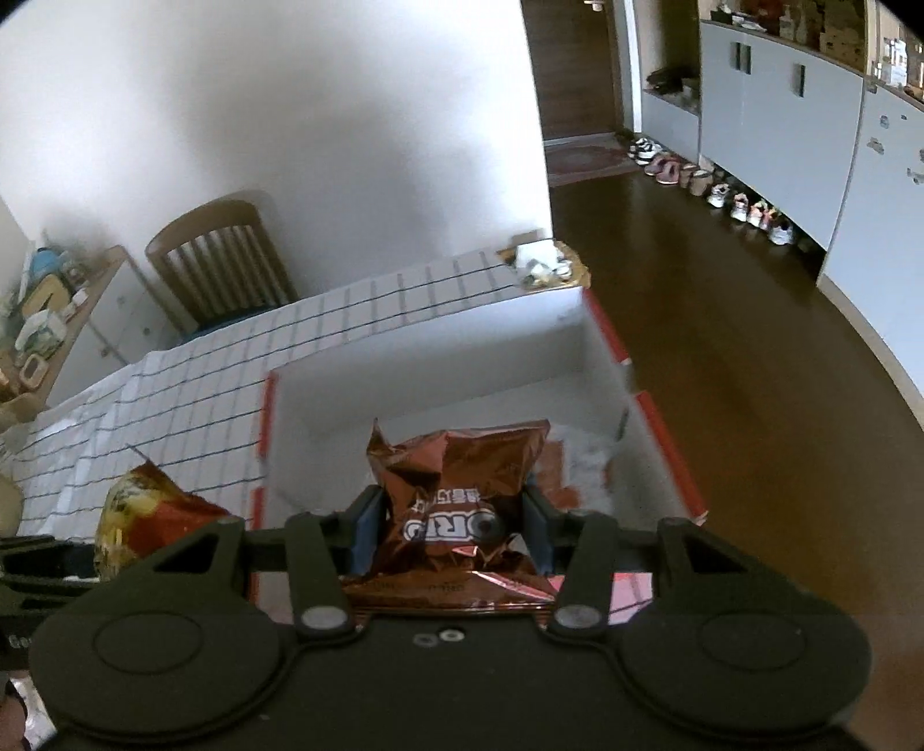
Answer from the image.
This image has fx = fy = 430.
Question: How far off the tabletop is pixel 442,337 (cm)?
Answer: It's 9.1 centimeters up.

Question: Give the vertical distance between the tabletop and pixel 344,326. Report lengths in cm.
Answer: Its height is 0.0 centimeters.

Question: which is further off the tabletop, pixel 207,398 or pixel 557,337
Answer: Pixel 557,337 is higher.

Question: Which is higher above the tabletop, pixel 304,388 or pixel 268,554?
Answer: It's pixel 268,554.

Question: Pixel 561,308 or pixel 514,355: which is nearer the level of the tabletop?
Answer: It's pixel 514,355.

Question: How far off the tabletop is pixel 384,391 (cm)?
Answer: Its height is 4.7 centimeters.

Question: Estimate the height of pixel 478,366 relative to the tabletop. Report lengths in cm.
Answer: It's 4.9 centimeters up.

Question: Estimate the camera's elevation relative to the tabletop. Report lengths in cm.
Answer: It's 34.6 centimeters up.

